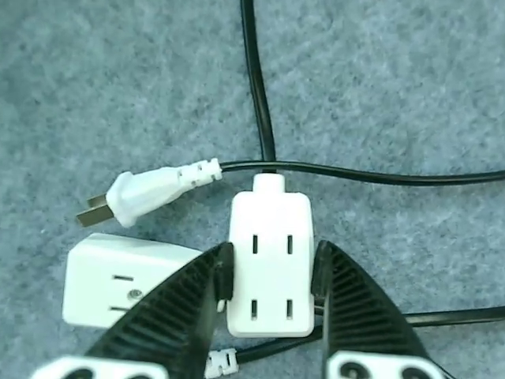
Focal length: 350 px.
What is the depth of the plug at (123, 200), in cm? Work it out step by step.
True size ≈ 5.0 cm
Edges: (81, 223), (201, 160)
Size in the image = √((201 - 81)² + (223 - 160)²) = 136 px
Depth = focal length × true size / size in the image = 350 × 5.0 / 136 = 12.9 cm
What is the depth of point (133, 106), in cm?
14.1
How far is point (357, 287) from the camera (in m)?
0.10
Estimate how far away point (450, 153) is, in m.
0.14
